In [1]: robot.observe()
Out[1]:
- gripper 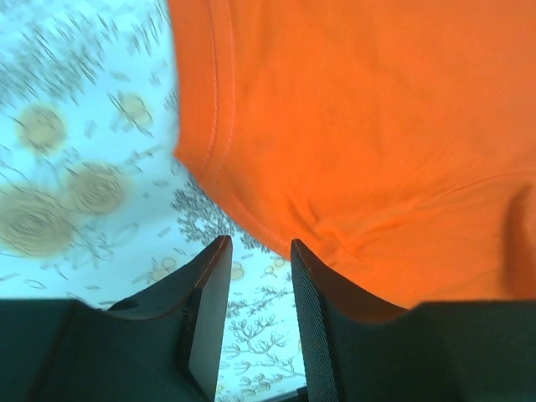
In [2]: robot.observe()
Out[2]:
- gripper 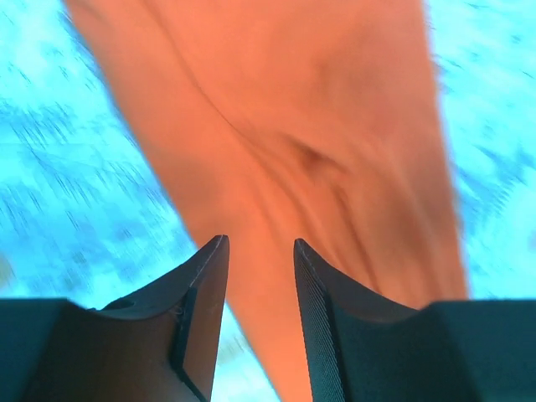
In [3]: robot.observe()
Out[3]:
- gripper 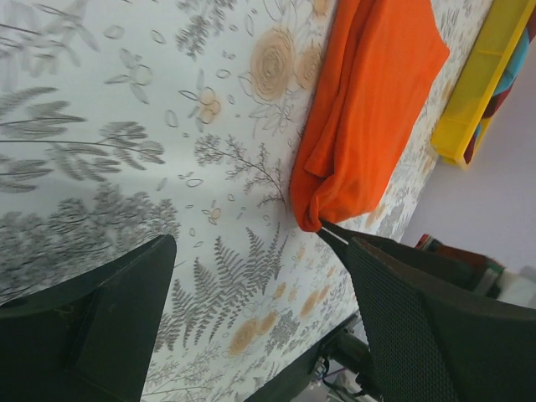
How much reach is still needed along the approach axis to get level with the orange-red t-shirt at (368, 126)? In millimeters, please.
138 millimetres.
